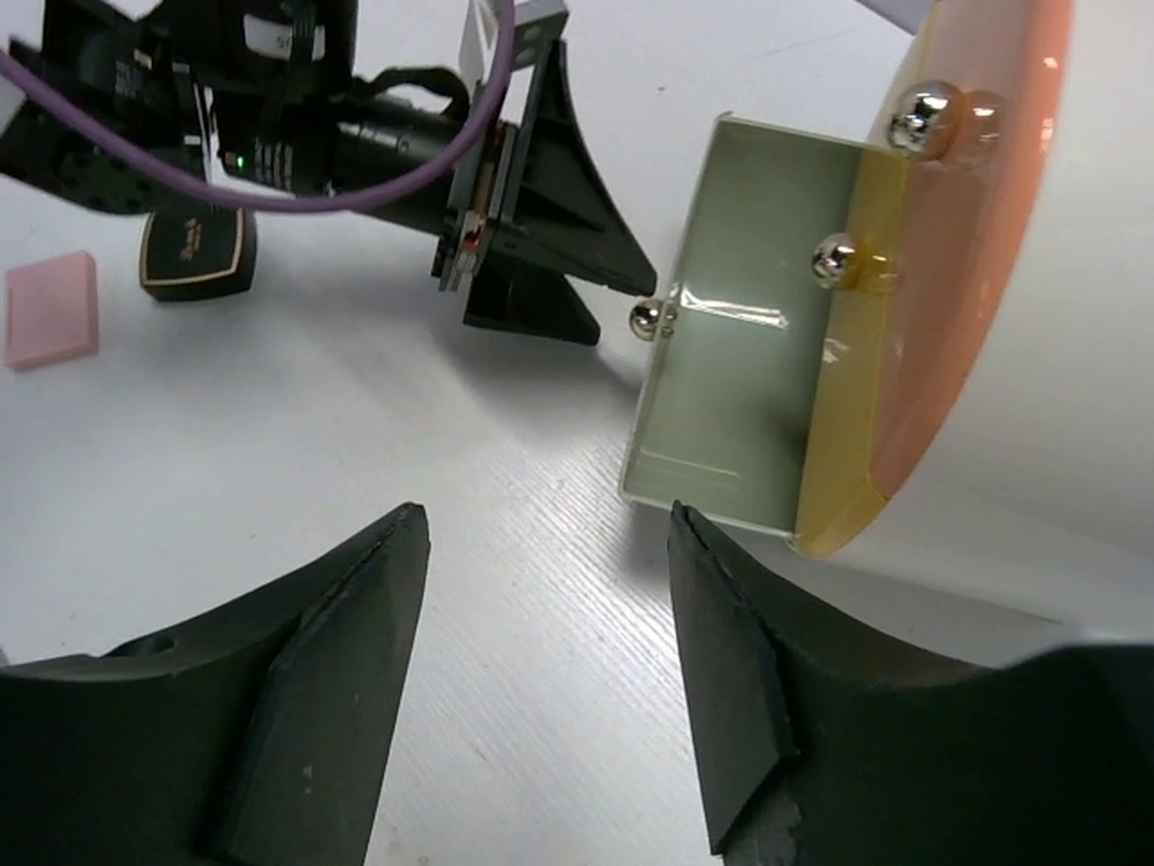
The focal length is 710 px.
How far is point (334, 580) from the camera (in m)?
0.101
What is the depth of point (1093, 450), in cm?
17.1
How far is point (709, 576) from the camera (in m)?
0.111
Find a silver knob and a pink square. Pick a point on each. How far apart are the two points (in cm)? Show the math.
Silver knob: pixel (927, 112), depth ≈ 20.9 cm
Pink square: pixel (54, 325), depth ≈ 43.6 cm
Offset across the image ≈ 43.1 cm
Depth offset = 43.6 − 20.9 = 22.7 cm
Total distance = √(offset across the image² + depth offset²) = √(43.1² + 22.7²) = 48.7 cm
